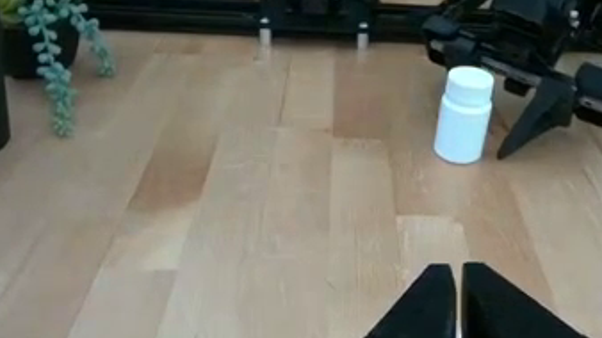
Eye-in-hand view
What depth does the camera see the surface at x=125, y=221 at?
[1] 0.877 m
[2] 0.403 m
[2]
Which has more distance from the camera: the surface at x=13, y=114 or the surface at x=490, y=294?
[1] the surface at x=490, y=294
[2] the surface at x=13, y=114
[2]
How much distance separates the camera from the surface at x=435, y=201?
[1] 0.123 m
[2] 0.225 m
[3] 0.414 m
[3]
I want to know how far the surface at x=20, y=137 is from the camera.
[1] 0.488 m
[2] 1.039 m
[1]
